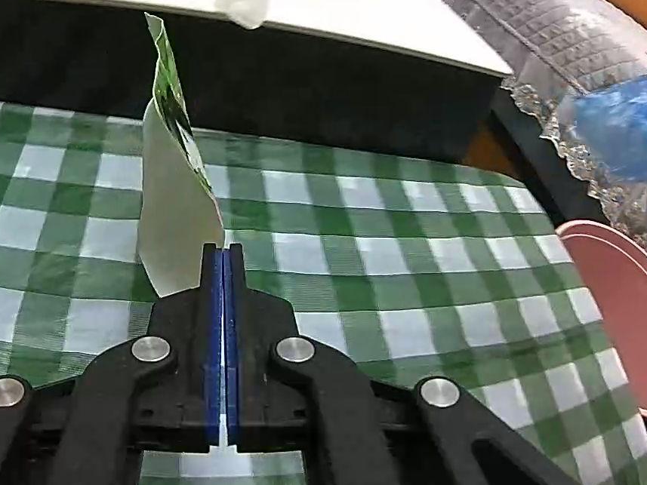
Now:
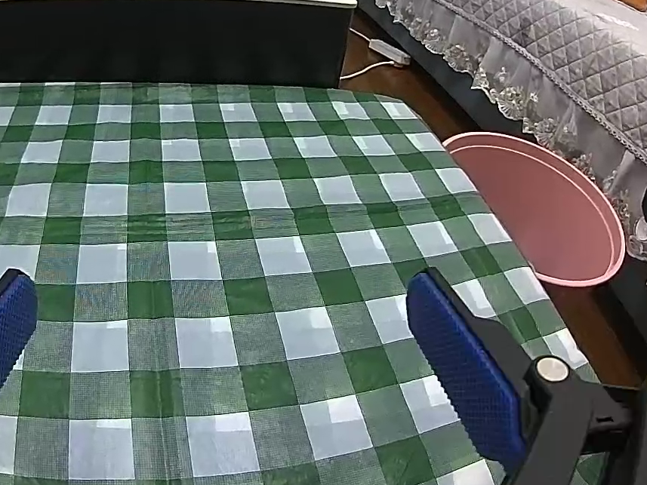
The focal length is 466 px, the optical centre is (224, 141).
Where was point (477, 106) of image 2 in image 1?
[543, 158]
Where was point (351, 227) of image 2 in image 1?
[495, 377]
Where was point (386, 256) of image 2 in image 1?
[528, 414]
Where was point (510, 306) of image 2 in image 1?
[619, 462]
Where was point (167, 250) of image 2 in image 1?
hidden
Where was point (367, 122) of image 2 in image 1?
[497, 217]
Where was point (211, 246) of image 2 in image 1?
hidden
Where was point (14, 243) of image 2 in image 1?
hidden
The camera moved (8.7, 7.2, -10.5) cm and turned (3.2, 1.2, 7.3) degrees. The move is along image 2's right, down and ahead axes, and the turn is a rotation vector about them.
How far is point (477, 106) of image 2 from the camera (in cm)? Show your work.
Match in image 1: (543, 158)
Lens distortion: too large to triangulate
Depth ≈ 96.9 cm
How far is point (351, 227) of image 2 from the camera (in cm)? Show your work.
Match in image 1: (495, 377)
Lens distortion: too large to triangulate
Depth ≈ 31.8 cm
